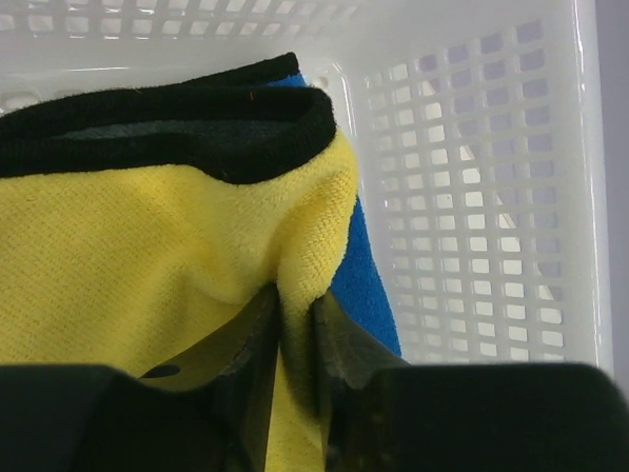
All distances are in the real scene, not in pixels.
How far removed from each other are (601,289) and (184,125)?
17.0 centimetres

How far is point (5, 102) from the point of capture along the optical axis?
0.14 meters

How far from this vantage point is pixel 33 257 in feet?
0.39

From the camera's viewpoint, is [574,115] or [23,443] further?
[574,115]

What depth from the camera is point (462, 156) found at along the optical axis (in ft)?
0.62

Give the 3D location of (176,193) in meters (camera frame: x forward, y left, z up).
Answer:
(0.137, 0.046, 0.014)

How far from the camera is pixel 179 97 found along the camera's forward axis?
138 millimetres

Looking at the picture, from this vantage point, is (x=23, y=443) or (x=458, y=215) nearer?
(x=23, y=443)

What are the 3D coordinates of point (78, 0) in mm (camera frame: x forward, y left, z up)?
(122, 70, 70)

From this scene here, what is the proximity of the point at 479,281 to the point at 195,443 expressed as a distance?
0.17 metres

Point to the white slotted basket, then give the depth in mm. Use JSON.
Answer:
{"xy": [467, 193], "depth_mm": 191}

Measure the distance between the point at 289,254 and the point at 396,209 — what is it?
0.10 metres

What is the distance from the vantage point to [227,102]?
0.14 meters

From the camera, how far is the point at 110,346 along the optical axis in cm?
13.0

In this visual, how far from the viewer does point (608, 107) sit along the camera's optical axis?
0.20 metres

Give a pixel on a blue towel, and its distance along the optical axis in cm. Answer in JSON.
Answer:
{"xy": [367, 267], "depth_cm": 18.7}

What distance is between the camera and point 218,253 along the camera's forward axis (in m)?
0.14

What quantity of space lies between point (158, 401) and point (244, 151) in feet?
0.29

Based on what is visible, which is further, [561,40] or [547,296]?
[547,296]

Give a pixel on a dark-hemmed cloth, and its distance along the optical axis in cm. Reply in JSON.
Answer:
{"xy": [182, 124], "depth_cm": 13.9}

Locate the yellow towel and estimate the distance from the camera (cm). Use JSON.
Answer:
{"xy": [130, 256], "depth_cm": 13.4}
